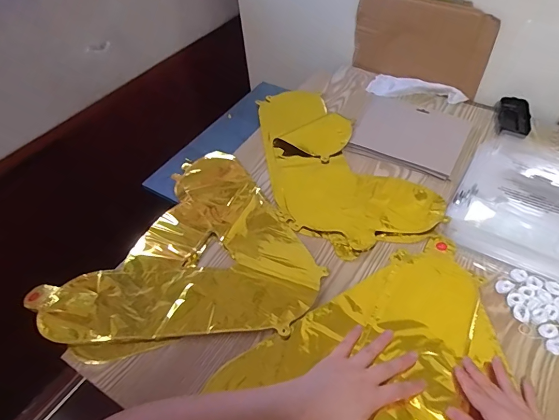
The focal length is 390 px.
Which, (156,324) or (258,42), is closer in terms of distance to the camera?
(156,324)

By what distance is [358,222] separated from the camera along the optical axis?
0.608 meters

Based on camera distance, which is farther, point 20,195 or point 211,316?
point 20,195

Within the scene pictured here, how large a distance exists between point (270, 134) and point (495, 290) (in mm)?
473

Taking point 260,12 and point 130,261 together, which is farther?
point 260,12

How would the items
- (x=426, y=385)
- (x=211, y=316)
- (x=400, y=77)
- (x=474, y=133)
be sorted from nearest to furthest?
(x=426, y=385) → (x=211, y=316) → (x=474, y=133) → (x=400, y=77)

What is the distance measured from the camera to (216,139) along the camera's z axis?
841 mm

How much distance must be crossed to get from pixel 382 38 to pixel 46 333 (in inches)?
32.08

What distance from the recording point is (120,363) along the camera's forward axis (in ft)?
1.623

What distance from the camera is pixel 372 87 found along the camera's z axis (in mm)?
842

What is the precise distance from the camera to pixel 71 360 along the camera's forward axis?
50.6 cm

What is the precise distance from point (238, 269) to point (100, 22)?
2.264 ft

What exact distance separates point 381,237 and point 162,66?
0.783 m

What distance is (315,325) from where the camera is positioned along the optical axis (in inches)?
20.05

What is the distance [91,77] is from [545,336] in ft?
3.439

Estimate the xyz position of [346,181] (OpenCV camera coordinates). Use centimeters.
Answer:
(11.8, -5.0, 67.7)

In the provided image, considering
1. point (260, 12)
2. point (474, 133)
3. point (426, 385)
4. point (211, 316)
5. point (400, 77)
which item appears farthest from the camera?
point (260, 12)

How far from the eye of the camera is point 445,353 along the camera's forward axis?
0.469m

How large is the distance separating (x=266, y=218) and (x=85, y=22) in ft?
2.066

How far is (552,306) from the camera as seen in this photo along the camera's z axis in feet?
1.621

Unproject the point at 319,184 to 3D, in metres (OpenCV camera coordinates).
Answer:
(0.070, -0.044, 0.675)

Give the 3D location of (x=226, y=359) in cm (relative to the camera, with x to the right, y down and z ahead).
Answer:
(-6.7, 18.9, 49.0)

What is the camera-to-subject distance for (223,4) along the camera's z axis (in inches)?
46.93
